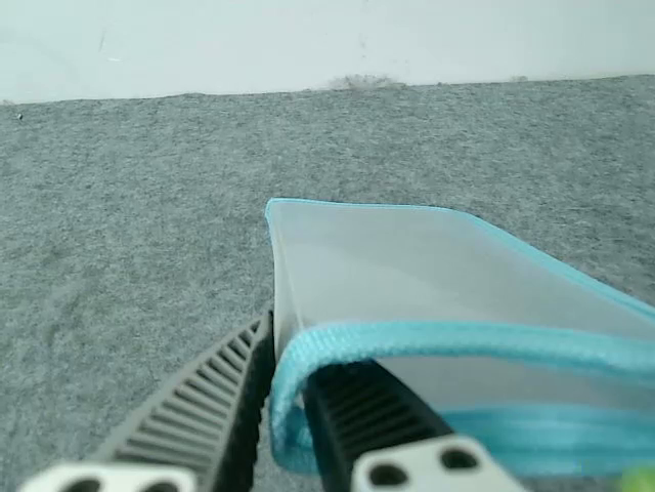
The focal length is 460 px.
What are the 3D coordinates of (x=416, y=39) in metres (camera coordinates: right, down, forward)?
(0.085, -0.196, 0.438)

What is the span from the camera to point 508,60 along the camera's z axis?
1.504 feet

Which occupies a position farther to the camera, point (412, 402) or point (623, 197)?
point (623, 197)

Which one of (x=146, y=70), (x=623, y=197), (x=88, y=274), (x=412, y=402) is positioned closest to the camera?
(x=412, y=402)

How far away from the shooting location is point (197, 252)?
297mm

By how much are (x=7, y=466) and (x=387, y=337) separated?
0.20 metres

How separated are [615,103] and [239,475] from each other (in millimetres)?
475

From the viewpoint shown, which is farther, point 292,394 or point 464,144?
point 464,144

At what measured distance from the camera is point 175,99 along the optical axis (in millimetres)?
432

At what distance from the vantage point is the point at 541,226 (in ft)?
1.04

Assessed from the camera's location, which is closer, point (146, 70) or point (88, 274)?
point (88, 274)

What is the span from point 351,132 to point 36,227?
24.8 cm

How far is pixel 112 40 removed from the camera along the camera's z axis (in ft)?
1.34

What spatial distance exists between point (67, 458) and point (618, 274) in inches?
12.46

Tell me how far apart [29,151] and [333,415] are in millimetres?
389

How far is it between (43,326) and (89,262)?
0.161 feet

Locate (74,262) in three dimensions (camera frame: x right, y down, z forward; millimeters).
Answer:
(-158, 10, 290)

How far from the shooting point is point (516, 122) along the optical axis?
40.5 centimetres

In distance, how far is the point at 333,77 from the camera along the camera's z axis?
44.7cm

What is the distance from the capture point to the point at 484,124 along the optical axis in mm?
404

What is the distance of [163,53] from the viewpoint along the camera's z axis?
0.42 metres

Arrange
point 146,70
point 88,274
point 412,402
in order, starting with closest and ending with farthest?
1. point 412,402
2. point 88,274
3. point 146,70

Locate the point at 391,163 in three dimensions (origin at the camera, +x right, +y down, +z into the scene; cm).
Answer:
(5.2, -6.7, 36.7)
